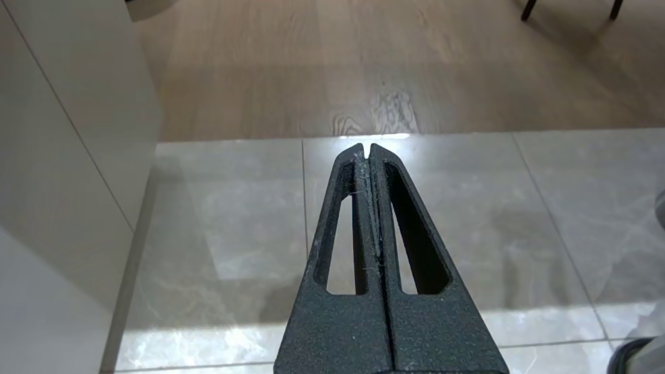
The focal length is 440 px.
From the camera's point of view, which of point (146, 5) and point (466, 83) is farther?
point (146, 5)

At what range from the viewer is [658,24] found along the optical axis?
67.64 inches

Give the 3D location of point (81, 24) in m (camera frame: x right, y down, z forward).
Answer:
(-0.398, -0.257, 0.687)

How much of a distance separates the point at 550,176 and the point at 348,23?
91.5 cm

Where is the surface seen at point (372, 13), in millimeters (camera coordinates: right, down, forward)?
(155, -672, 1699)

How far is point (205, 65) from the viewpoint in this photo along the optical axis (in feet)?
4.728

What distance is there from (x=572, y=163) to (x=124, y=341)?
1188 mm

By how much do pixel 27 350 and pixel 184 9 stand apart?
4.741ft

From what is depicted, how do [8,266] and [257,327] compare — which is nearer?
[8,266]

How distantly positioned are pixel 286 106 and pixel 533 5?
1.174m

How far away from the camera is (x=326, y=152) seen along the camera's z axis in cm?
119.6

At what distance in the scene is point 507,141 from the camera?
4.153 feet

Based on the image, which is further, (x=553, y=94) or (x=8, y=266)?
(x=553, y=94)

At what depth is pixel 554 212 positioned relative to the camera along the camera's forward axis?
3.628 ft

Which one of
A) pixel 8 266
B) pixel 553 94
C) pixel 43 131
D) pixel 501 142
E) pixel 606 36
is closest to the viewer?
pixel 8 266

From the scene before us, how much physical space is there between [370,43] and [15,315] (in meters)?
1.340

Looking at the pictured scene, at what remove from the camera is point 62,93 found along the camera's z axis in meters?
0.626

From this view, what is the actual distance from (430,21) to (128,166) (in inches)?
50.11

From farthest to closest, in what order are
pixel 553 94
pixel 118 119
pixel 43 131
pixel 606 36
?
pixel 606 36 → pixel 553 94 → pixel 118 119 → pixel 43 131

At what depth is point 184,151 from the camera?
1.186 metres

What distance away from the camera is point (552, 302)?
0.949 m

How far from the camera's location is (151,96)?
1045 millimetres

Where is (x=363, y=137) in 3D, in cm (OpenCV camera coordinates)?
(8.5, -14.0, 123.2)
